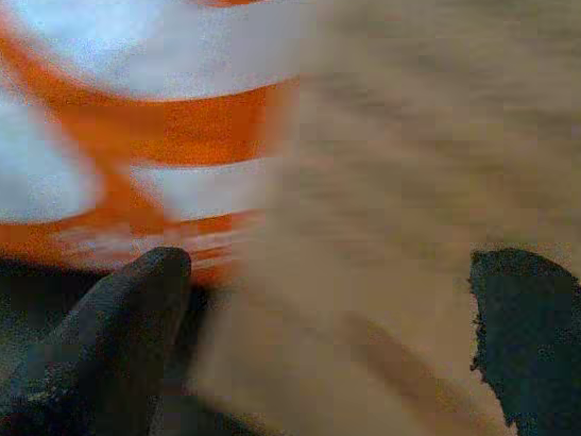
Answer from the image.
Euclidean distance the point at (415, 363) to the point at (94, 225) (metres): 0.17
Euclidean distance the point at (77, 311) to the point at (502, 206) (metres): 0.08
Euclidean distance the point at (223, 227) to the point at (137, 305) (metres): 0.15
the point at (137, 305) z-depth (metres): 0.07
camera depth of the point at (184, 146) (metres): 0.18
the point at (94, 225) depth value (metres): 0.22
